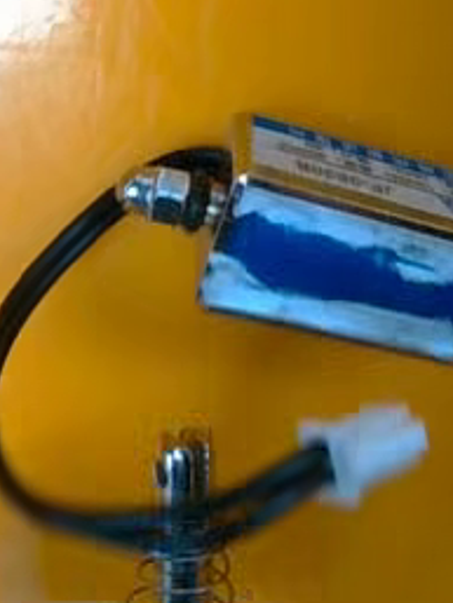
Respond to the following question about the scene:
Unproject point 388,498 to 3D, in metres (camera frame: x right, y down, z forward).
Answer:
(0.020, 0.024, 0.114)

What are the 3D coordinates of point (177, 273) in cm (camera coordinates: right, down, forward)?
(-0.6, -0.3, 10.3)

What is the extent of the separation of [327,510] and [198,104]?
5.1 centimetres

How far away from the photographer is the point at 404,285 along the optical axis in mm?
89

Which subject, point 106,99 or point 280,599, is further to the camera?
point 280,599

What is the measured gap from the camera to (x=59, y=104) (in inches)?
3.77

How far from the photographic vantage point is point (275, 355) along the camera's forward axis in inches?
4.19

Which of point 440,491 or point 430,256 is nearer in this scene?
point 430,256

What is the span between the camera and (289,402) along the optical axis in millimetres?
108

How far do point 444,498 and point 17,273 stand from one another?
0.191 feet

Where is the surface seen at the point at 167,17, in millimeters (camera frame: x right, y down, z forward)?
(-6, -29, 94)

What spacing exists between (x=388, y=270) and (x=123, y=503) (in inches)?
1.75

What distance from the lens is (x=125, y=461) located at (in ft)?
0.36

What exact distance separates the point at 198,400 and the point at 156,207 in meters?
0.03

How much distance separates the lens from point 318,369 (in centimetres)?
10.8

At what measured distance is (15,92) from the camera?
3.74 inches

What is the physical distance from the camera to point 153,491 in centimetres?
10.9

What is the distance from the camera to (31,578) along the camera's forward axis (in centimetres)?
11.2

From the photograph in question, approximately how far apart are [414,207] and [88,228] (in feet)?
0.11

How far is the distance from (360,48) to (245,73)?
12 millimetres
